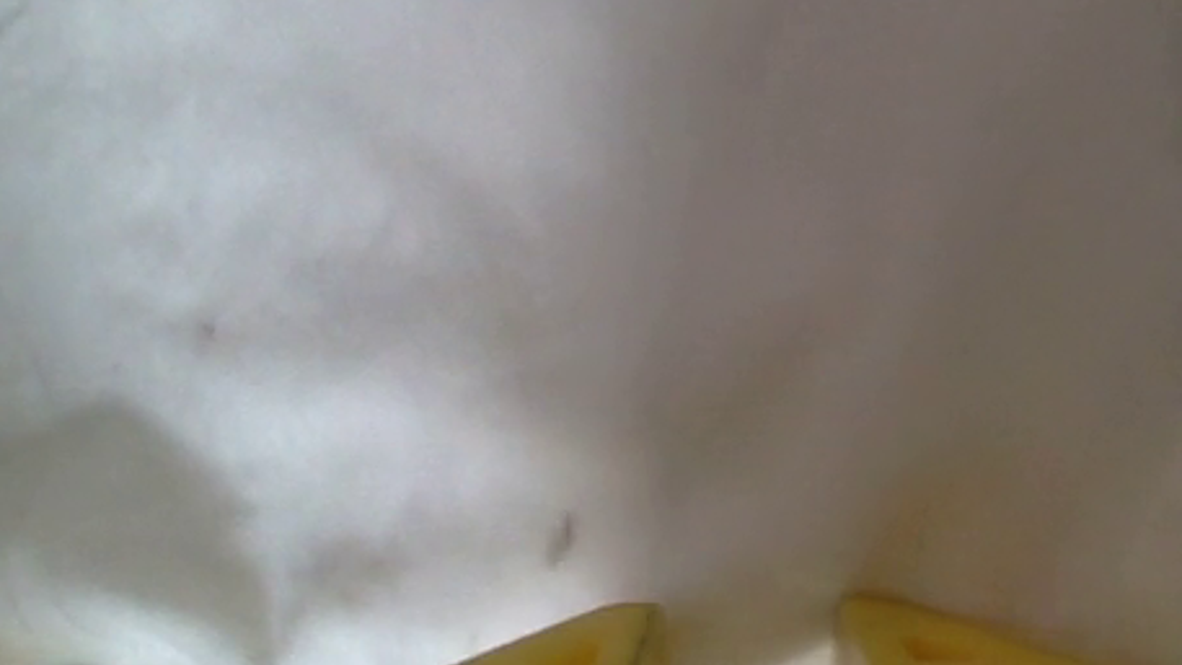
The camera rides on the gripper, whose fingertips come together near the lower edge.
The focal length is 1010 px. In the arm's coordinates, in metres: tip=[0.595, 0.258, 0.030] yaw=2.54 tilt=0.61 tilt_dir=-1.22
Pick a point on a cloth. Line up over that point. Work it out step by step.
Cloth: pixel (735, 133)
Going straight down, the gripper lands at: (774, 626)
Gap right in the picture ≈ -0.003 m
Gap up in the picture ≈ 0.047 m
Picture right, in the arm's axes = (cos(yaw), sin(yaw)) = (cos(2.54), sin(2.54)) = (-0.824, 0.566)
Picture up, in the arm's axes = (-sin(yaw), cos(yaw)) = (-0.566, -0.824)
Move = gap right × picture right + gap up × picture up = -0.003 × (-0.824, 0.566) + 0.047 × (-0.566, -0.824) = (-0.024, -0.040) m
Goal = tip + move = (0.595, 0.258) + (-0.024, -0.040) = (0.571, 0.218) m
Length of the move = √((-0.024)² + (-0.040)²) = 0.047 m
Already lined up (within 0.02 m)? 0.047 ≥ 0.02, so no
